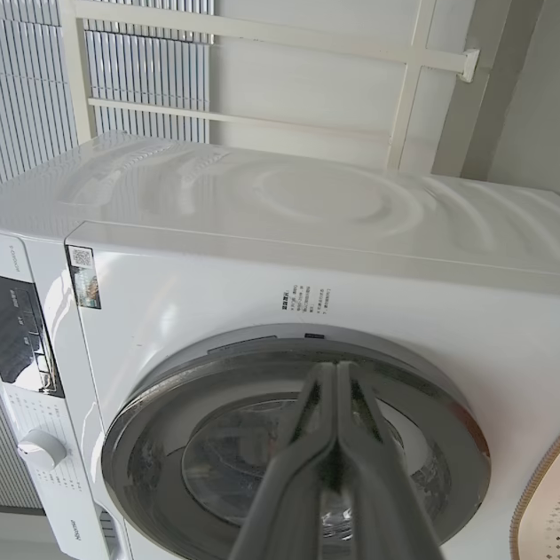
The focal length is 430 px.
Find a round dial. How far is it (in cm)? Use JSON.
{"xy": [40, 448], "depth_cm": 55.1}
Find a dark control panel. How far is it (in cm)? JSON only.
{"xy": [12, 328], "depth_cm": 46.3}
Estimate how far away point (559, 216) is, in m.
0.702
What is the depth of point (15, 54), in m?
1.235
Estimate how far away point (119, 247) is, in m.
0.413
